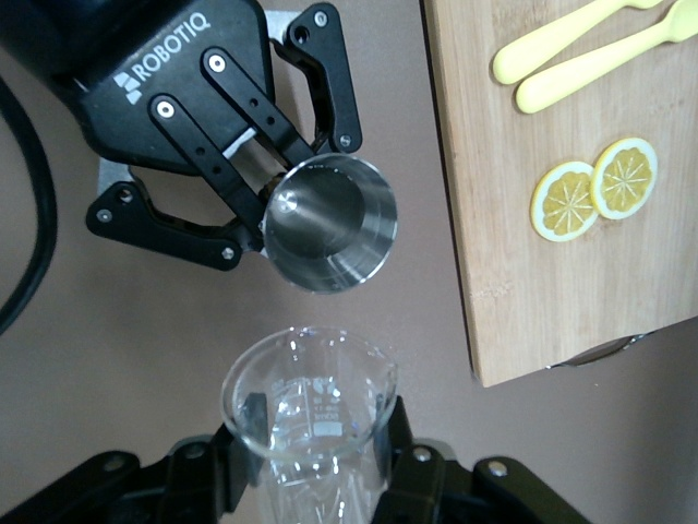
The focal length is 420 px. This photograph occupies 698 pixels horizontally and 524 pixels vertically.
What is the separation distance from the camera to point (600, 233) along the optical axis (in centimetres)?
32.3

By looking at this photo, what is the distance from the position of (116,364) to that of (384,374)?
211 mm

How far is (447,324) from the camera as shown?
0.348 meters

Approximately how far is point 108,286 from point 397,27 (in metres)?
0.250

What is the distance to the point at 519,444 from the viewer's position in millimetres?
421

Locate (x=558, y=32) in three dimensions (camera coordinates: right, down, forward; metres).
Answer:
(0.126, -0.141, 0.254)

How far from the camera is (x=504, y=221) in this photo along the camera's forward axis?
30.3cm

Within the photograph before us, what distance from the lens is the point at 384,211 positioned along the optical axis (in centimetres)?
15.4

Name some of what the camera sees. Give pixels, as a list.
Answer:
- clear glass beaker (311, 409)

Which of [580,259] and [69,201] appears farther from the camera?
[580,259]

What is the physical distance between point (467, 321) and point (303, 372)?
0.190m

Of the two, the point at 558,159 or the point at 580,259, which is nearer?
the point at 558,159

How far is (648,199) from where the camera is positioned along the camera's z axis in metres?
0.321

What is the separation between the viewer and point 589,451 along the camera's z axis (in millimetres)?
447

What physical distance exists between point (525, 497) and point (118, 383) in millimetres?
302

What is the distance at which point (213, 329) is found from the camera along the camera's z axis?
0.307 meters

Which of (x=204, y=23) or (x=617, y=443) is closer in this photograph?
(x=204, y=23)

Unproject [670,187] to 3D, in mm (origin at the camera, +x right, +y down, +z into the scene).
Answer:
(244, -59, 321)
